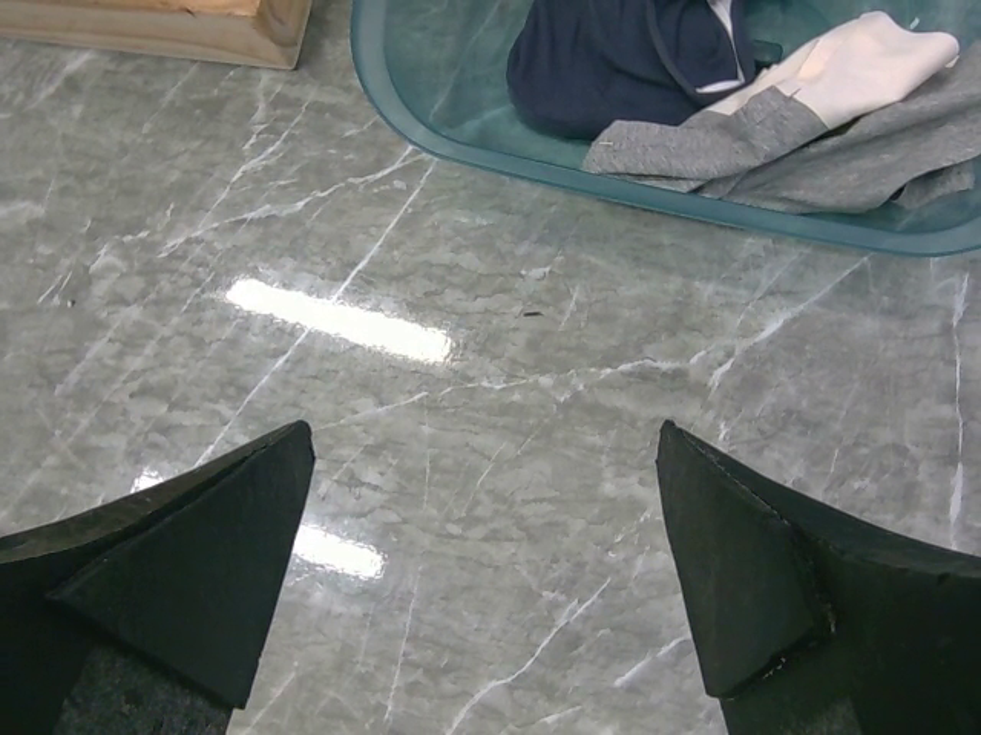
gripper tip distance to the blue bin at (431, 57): 33.1cm
